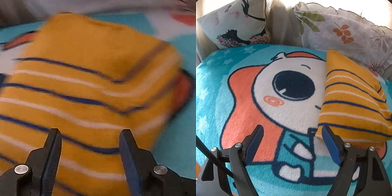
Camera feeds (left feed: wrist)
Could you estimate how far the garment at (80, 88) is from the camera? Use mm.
Roughly 184 mm from the viewpoint.
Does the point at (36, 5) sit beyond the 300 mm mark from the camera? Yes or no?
yes
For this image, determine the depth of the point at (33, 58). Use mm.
Looks like 228 mm.
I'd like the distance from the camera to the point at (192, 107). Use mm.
About 199 mm from the camera.
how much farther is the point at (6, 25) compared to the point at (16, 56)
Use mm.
152 mm, approximately.
